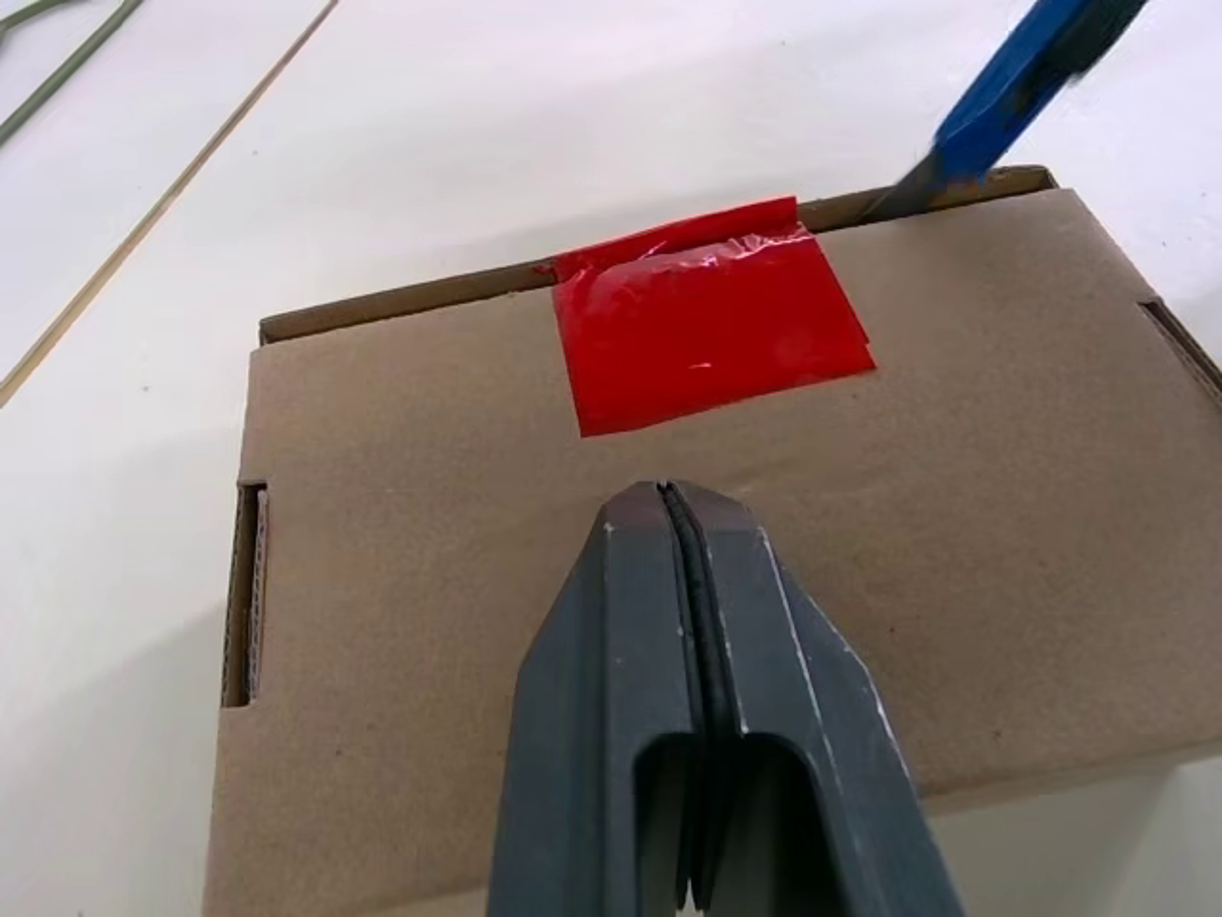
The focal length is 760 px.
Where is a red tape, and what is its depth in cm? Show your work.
Pixel: (705, 316)
Edges: (563, 348), (838, 280)
Size in pixels = √((838 - 563)² + (348 - 280)²) = 283 px
True size ≈ 4.7 cm
Distance from the camera = focal length · true size / size in pixels = 760 · 4.7 / 283 = 12.6 cm
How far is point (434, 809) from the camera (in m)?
0.09
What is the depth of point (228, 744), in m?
0.09
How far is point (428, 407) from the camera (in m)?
0.12
